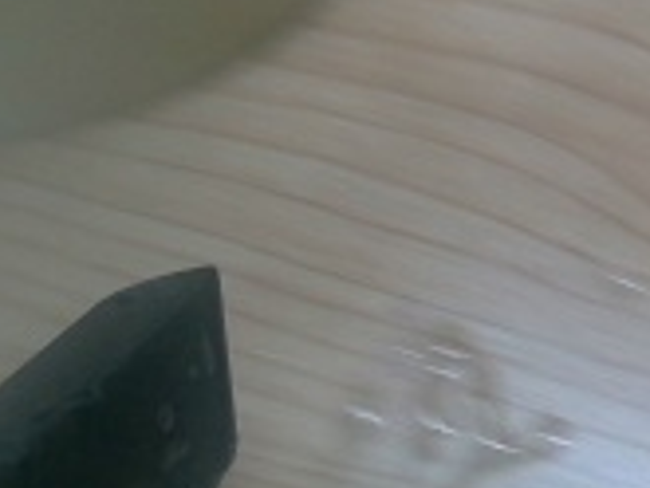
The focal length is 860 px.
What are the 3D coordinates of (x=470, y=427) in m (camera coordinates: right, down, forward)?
(0.019, 0.024, 0.112)

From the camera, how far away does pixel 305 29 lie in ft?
0.516

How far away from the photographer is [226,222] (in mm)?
139

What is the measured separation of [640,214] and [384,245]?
0.127 ft

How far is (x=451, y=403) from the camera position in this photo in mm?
114

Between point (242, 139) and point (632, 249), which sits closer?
point (632, 249)

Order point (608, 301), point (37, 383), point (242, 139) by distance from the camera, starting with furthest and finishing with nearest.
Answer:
point (242, 139), point (608, 301), point (37, 383)

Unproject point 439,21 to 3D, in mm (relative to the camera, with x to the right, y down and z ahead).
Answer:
(21, -39, 151)

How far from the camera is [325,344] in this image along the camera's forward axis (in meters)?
0.124

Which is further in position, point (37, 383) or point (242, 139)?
point (242, 139)

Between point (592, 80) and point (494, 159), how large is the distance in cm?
2.3

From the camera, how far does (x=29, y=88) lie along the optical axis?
15.2 centimetres

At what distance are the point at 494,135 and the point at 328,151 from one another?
2.7 cm

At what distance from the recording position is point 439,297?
123mm

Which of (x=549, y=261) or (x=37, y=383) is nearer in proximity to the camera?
(x=37, y=383)

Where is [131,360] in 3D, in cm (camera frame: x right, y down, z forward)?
(-1.6, 1.0, 7.7)

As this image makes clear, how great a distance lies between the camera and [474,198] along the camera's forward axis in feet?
0.427

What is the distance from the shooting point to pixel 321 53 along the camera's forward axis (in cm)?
15.3

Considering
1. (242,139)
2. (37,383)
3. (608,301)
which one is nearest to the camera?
(37,383)

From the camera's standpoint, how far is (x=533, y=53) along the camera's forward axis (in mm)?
143

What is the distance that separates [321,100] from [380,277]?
1.43 inches
